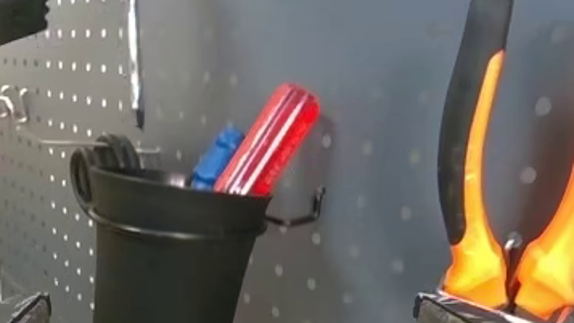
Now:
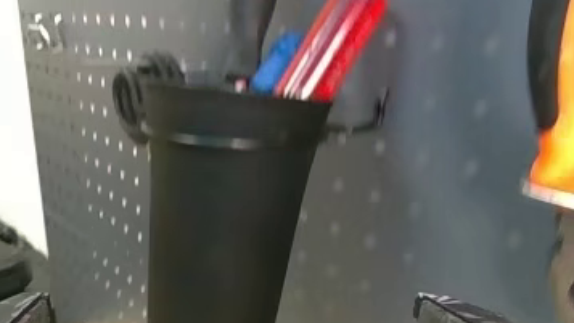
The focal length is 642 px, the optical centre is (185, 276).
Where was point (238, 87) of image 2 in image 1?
[181, 182]
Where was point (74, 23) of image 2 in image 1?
[39, 97]
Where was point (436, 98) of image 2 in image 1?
[366, 199]
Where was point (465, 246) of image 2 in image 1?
out of view
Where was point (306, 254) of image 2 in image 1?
out of view
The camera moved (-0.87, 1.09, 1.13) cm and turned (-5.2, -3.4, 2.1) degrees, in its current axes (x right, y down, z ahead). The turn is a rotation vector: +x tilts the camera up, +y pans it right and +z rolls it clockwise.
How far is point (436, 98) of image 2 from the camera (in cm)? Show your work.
Match in image 1: (366, 199)
Lens distortion: small
Corrected for the turn = (366, 199) rotated by (5.2, 3.4, -2.1) degrees = (407, 129)
Parallax in y = 129 - 98 = 31 px
Pixels from centre = 129 - 276 = -147 px
Depth = (focal length * move down - pixels from centre * move ahead) / parallax = (642 * 1.09 - (-147) * 1.13) / 31 = (699.78 - (-166.11)) / 31 = 865.89 / 31 = 27.9 cm
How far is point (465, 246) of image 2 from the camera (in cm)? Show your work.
Match in image 1: out of view, so can't triangulate
Depth ~ 27.9 cm
